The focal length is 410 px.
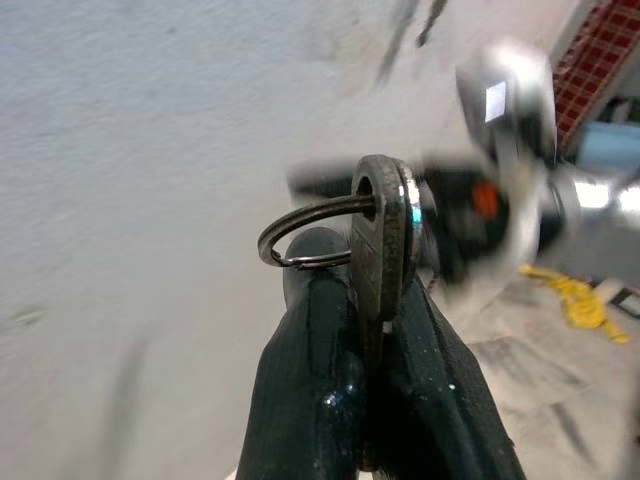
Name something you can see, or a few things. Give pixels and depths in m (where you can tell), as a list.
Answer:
- wire ring [300,243]
- metal key [382,234]: 0.060 m

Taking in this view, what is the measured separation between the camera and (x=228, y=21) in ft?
0.721

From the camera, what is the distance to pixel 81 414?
1.050ft

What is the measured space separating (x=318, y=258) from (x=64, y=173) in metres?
0.177

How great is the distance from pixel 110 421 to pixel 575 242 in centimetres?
38.4

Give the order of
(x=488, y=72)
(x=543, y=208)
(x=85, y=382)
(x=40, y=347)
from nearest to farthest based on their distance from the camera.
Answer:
(x=488, y=72) < (x=543, y=208) < (x=40, y=347) < (x=85, y=382)

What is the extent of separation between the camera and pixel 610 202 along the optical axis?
20.5cm

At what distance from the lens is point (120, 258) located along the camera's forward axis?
0.258m

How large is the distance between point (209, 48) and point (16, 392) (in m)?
0.245

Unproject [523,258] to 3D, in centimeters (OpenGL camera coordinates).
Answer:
(9.3, -0.7, -18.5)

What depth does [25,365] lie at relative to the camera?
0.252 metres

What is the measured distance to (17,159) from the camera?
18.2 centimetres

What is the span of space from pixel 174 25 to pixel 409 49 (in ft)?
0.775

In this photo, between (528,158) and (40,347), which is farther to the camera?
(40,347)

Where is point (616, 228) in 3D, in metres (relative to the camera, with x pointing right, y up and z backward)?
(0.157, 0.008, -0.212)

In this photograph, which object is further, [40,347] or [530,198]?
[40,347]

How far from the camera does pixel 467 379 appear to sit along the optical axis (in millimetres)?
62

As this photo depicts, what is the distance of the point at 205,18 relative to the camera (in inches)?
8.23
